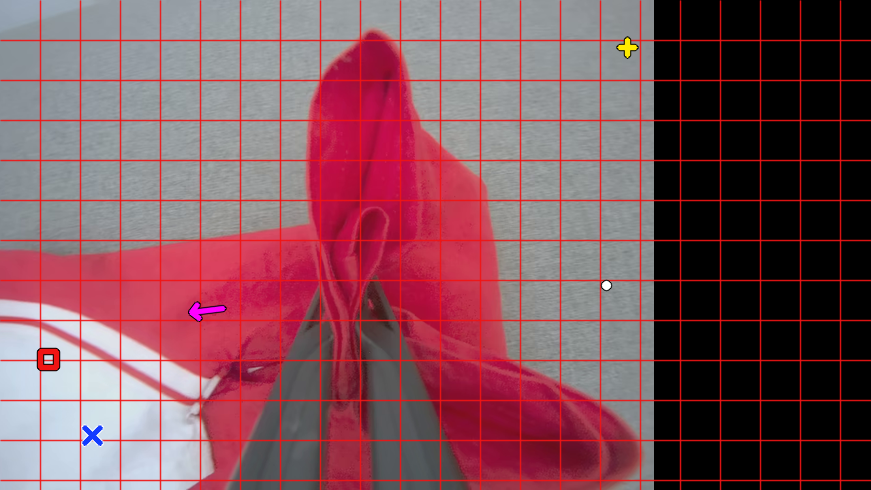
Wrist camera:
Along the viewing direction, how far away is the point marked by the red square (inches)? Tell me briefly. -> Estimated at 7.4 inches.
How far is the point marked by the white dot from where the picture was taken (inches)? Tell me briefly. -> Close to 6.4 inches.
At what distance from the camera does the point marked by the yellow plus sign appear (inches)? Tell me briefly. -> 8.6 inches.
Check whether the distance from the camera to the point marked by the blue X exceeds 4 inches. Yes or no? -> yes
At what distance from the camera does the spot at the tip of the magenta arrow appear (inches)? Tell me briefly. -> Its depth is about 7.3 inches.
